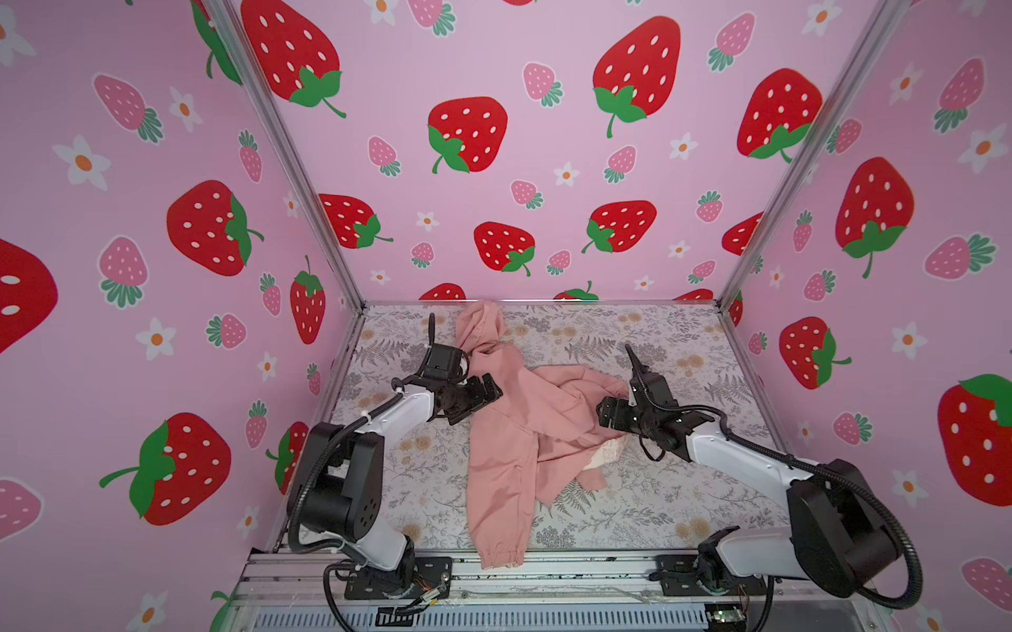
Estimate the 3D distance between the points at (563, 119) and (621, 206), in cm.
27.9
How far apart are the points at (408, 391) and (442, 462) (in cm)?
34.3
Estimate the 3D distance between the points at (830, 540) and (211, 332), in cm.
96.1
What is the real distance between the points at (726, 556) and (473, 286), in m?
0.944
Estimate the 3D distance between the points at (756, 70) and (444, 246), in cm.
82.7
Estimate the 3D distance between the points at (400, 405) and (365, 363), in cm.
57.0
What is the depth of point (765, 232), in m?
1.043
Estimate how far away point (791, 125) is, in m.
0.868
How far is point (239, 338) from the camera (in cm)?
75.6
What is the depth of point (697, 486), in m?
0.876
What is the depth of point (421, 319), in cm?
120.8
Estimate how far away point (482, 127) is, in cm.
86.5
